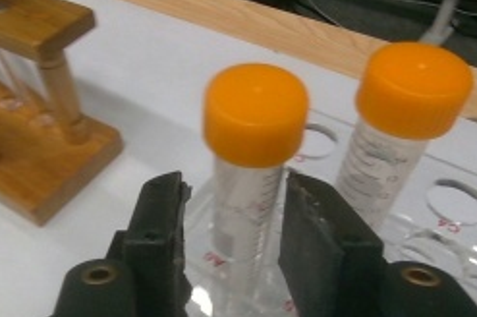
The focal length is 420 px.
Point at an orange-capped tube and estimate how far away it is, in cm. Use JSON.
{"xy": [257, 101], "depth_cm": 8.0}
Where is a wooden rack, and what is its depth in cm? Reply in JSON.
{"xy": [29, 153], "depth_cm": 22.7}
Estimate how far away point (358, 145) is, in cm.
9.9
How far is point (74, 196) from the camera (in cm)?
22.4
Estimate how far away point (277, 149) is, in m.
0.081
